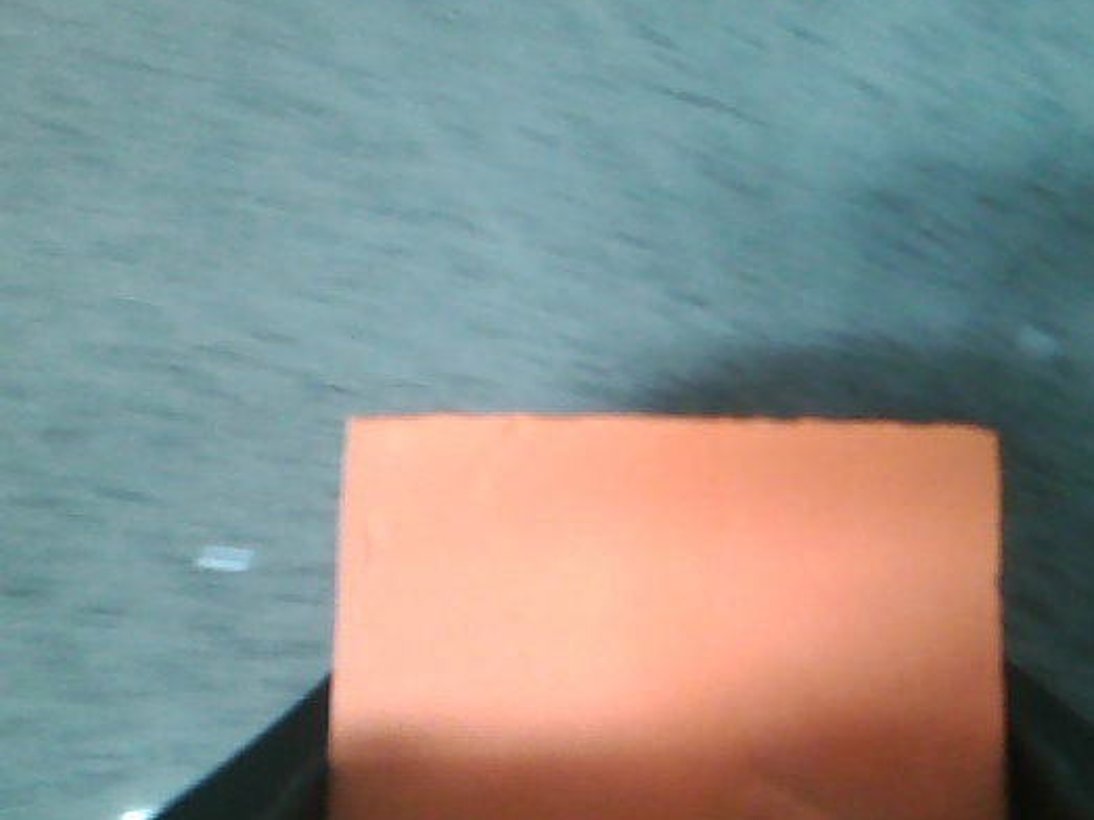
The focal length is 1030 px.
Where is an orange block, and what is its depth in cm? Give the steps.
Position in the image: (672, 685)
Endpoints: (335, 678), (1000, 678)
Span in the image = 1000 - 335 = 665 px
Real span: about 5.1 cm
Distance = focal length * real span / span in the image = 1030 * 5.1 / 665 = 7.9 cm
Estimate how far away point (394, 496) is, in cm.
8.2
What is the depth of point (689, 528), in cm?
8.1
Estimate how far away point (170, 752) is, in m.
0.173
